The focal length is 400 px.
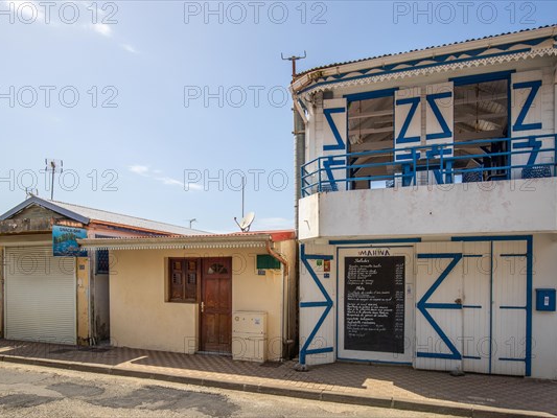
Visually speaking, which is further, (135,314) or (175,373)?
(135,314)

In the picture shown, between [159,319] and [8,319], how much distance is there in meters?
5.77

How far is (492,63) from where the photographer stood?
25.5 feet

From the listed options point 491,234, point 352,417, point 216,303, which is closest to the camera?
point 352,417

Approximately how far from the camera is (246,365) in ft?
30.3

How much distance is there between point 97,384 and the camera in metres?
8.35

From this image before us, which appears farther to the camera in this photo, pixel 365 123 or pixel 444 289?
pixel 365 123

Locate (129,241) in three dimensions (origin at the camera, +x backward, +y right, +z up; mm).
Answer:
(-10266, -3831, -846)

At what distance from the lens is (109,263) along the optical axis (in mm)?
11757

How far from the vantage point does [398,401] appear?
6858 millimetres

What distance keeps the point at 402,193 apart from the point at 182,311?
6.43 m

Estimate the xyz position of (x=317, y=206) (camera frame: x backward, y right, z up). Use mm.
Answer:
(-8454, 826, 55)

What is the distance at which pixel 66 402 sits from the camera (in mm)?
7115

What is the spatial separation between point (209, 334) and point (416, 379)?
207 inches

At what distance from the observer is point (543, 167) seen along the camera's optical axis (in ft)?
25.9

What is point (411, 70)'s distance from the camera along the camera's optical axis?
8337 millimetres

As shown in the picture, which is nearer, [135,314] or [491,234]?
[491,234]

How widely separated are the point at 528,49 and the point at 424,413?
22.9ft

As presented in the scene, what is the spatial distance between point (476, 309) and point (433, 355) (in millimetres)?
1354

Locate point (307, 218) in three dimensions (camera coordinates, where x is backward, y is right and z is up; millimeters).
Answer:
(-8731, 646, -220)

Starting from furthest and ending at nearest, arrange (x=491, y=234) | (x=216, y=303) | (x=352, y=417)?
1. (x=216, y=303)
2. (x=491, y=234)
3. (x=352, y=417)

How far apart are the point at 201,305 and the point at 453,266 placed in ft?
20.8

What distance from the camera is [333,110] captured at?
9452 mm
